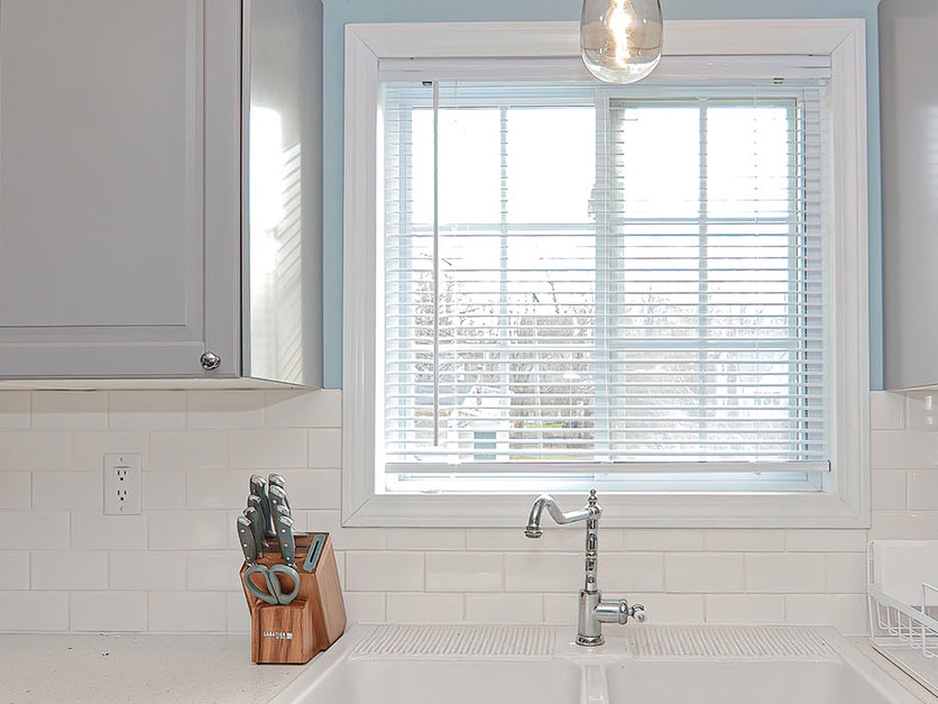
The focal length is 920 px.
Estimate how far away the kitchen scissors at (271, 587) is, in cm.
158.3
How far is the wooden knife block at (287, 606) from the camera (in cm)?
159.8
